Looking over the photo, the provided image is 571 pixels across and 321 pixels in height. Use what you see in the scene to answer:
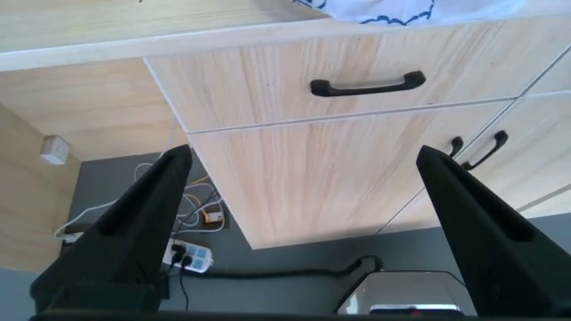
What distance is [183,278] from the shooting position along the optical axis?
0.981 meters

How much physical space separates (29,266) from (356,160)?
103.5 cm

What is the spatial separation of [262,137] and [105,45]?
0.685 ft

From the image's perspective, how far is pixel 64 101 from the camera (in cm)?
88.6

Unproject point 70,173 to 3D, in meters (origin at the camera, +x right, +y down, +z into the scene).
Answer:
(-0.793, 0.033, 1.093)

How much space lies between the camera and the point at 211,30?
25.8 cm

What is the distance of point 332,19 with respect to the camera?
263 mm

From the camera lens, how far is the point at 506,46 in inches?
12.49

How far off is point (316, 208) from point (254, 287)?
1.440 feet

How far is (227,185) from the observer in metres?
0.528

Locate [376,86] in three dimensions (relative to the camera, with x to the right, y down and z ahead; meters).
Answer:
(0.104, -0.090, 0.348)

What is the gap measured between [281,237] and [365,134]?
0.539m

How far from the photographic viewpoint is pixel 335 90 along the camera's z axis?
12.82 inches

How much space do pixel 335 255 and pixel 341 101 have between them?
2.498 ft

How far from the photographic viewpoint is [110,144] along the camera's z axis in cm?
108.6

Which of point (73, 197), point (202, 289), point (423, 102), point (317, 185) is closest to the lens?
point (423, 102)

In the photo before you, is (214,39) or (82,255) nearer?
(82,255)

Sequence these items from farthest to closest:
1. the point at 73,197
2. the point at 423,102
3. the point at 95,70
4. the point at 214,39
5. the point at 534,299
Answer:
the point at 73,197
the point at 95,70
the point at 423,102
the point at 214,39
the point at 534,299

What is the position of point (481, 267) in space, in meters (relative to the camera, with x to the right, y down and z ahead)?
(0.058, 0.031, 0.090)

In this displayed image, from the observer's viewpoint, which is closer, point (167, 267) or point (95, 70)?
point (95, 70)

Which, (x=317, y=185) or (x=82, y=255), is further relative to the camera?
(x=317, y=185)

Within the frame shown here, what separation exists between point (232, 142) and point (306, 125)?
104 mm

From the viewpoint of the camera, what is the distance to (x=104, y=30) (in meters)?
0.259
